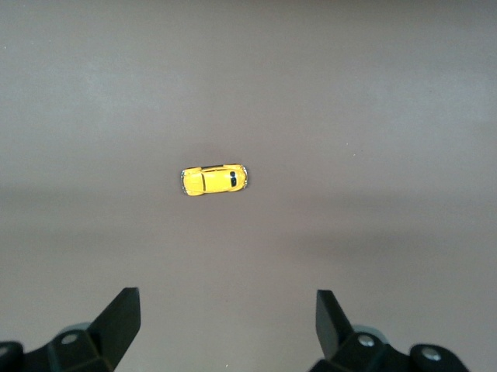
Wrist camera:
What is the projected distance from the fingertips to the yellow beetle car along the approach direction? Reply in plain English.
The yellow beetle car is 13.2in ahead.
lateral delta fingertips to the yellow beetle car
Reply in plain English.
Just about 1.8in left.
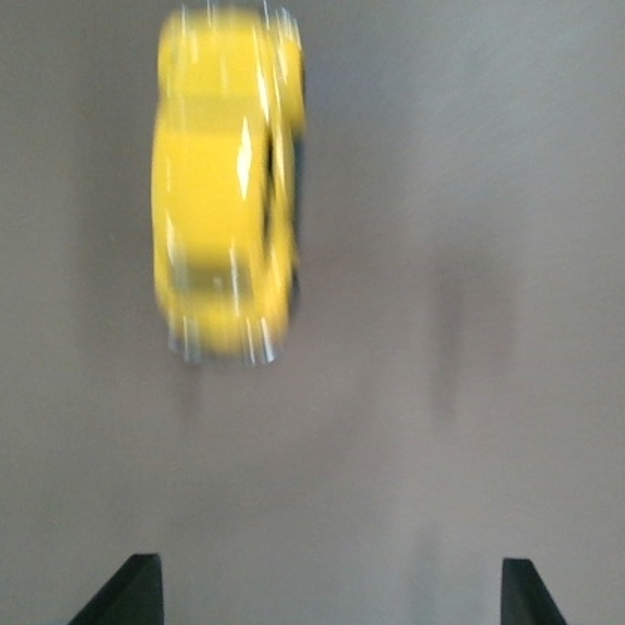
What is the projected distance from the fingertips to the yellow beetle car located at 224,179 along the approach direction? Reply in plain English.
The yellow beetle car located at 224,179 is 0.2in ahead.
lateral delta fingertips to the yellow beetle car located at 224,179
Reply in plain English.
Just about 1.2in left.
